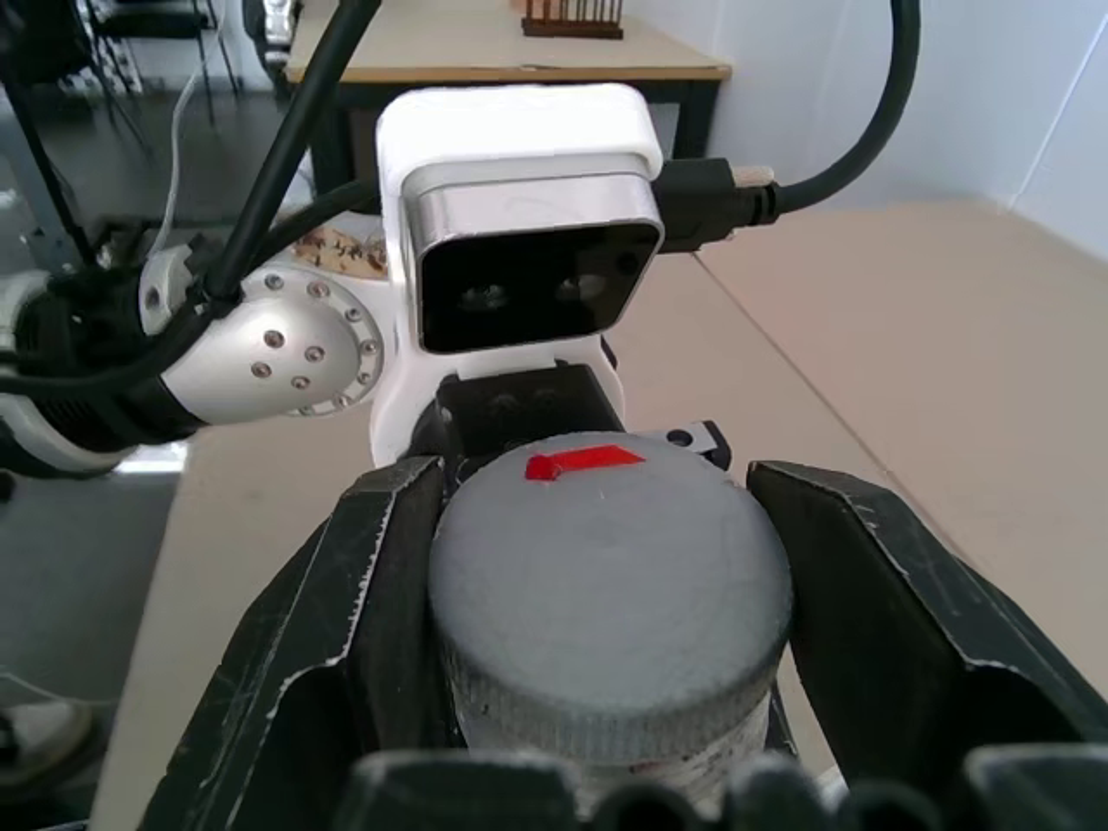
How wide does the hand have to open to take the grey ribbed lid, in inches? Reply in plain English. The grey ribbed lid: about 1.7 inches.
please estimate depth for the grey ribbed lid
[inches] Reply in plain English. Approximately 3.1 inches.
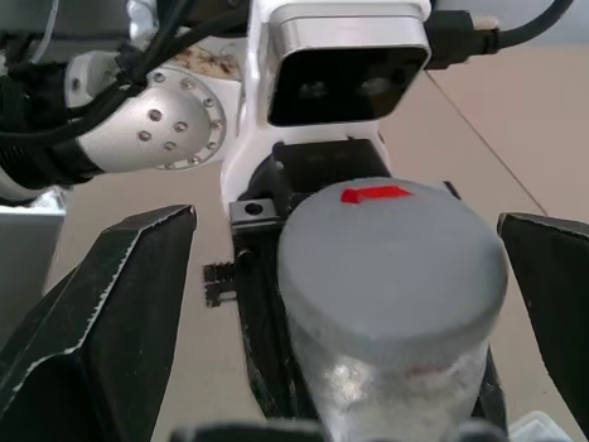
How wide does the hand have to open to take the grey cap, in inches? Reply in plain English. The grey cap: about 1.7 inches.
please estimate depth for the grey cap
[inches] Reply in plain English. Approximately 3.6 inches.
